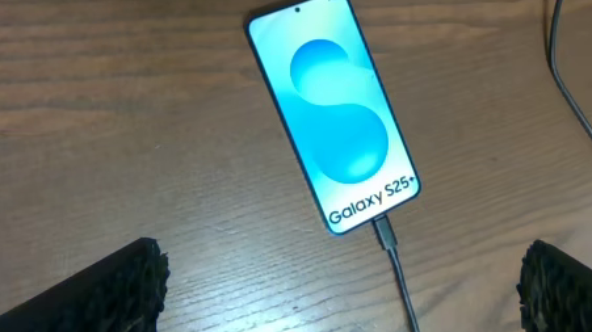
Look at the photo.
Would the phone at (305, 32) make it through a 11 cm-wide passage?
Yes.
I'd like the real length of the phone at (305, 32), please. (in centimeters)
It's about 16.0 cm long.
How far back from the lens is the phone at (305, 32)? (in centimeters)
That's 28.7 cm.
